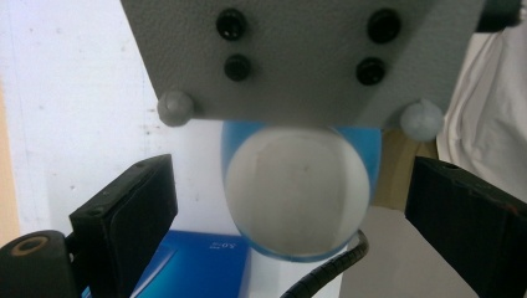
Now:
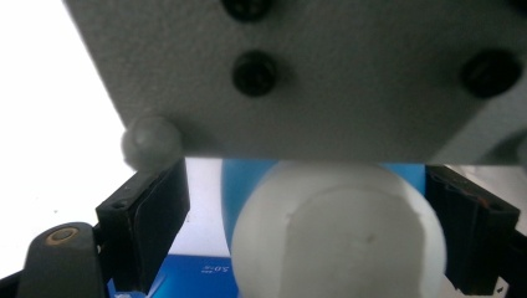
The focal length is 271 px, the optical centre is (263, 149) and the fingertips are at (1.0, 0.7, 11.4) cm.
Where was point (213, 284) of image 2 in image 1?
[220, 259]
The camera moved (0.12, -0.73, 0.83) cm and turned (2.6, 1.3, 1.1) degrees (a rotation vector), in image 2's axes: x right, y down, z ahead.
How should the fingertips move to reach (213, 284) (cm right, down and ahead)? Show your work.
Same point in image 1: (220, 259)
Lens distortion: small
With the camera's turn undone = (220, 259) rotated by (-2.6, -1.3, -1.1) degrees = (215, 275)
Disparity in y = 275 - 284 = -9 px, too small to triangulate
Estimated depth ≈ 32.1 cm
Right of the camera ≈ -6.0 cm
Down from the camera ≈ 16.2 cm
From the fingertips = (right, down, depth) - fingertips = (-6.0, 16.2, 32.1) - (1.0, 0.7, 11.4) = (-7.0, 15.5, 20.7) cm
Is that point where the fingertips would close? no
